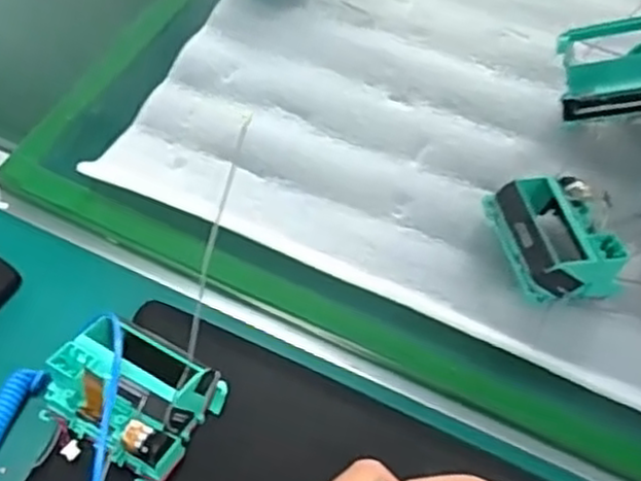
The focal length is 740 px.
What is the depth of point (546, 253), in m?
0.39
